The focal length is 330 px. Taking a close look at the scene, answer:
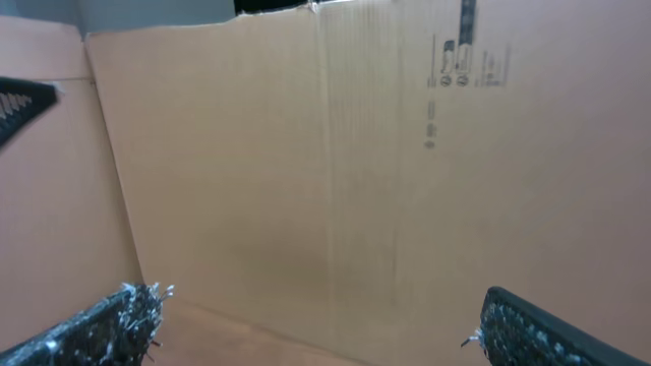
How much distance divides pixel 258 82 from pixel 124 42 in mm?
396

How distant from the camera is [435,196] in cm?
56.8

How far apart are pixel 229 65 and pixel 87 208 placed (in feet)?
2.172

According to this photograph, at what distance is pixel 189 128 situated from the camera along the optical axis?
771 mm

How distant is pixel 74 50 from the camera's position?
0.895 m

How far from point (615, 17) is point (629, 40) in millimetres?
32

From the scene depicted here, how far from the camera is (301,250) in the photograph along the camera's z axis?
2.420ft

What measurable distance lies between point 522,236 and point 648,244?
149 millimetres

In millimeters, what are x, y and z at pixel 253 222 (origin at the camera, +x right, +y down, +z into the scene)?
(-160, 96, 773)

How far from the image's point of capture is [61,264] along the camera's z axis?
916mm

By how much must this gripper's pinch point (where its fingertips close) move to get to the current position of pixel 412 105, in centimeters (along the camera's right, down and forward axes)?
(14.8, -15.9, 44.4)

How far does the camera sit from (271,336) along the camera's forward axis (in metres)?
0.856

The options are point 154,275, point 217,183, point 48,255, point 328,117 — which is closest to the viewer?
point 328,117

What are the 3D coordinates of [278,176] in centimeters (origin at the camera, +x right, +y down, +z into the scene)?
(-9.3, -1.0, 70.2)

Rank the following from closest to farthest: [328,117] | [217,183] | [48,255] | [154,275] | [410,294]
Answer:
[328,117] → [410,294] → [217,183] → [48,255] → [154,275]

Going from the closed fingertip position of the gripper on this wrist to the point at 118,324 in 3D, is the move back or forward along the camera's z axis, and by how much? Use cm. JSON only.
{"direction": "back", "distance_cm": 2.0}

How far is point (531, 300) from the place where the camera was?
551mm

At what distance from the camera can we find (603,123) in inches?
17.12

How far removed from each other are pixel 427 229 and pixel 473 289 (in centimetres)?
13.6

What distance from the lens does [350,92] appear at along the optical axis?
0.578 meters

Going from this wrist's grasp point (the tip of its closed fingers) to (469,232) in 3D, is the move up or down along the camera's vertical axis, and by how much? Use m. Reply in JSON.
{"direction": "down", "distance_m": 0.052}

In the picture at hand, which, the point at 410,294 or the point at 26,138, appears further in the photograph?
the point at 26,138

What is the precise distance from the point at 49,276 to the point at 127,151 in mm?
400

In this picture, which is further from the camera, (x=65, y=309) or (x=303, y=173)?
(x=65, y=309)

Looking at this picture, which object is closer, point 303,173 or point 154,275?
point 303,173

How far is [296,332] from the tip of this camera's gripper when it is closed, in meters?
0.814

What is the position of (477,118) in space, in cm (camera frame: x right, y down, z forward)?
(23.7, -9.6, 50.2)
